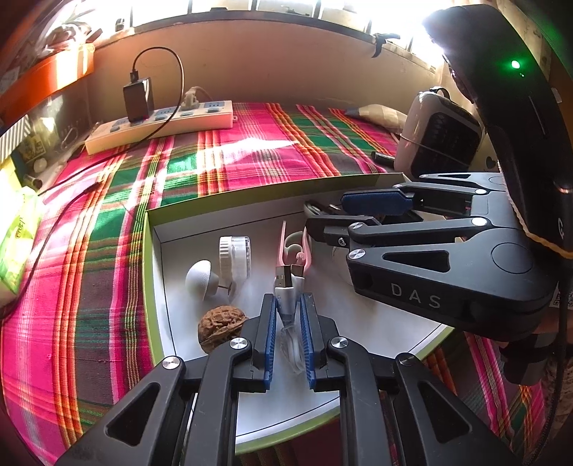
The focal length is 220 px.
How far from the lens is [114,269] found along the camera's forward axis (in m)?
0.13

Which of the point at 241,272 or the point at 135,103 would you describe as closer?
the point at 241,272

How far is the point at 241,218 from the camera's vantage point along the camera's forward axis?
0.16m

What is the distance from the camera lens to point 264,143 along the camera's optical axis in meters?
0.26

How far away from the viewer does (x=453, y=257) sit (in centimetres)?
5.7

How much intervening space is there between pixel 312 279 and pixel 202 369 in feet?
0.33

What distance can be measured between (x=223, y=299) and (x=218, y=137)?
0.23m

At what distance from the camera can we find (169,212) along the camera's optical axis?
133 mm

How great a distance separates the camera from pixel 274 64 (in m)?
0.37

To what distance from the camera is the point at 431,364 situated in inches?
4.67

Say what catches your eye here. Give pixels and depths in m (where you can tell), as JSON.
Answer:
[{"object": "silver USB adapter", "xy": [287, 290], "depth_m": 0.117}, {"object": "ribbed clear cap", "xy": [235, 258]}, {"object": "walnut", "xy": [220, 324], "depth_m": 0.100}, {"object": "white mushroom-shaped knob", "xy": [201, 276], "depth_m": 0.115}, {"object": "cream power strip", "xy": [197, 122], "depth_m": 0.264}]

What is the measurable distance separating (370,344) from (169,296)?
0.14 metres

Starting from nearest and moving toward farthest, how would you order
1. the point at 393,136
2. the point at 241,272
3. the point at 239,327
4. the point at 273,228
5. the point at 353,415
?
the point at 353,415, the point at 239,327, the point at 241,272, the point at 273,228, the point at 393,136

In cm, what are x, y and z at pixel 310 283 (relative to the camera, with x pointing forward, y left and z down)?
(14.9, -1.6, 2.7)

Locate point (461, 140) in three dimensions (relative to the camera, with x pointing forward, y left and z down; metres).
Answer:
(0.188, -0.220, -0.129)

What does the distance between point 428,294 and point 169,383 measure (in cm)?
8.7

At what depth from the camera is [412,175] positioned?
0.790 ft

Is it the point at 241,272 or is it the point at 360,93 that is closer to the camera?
the point at 241,272
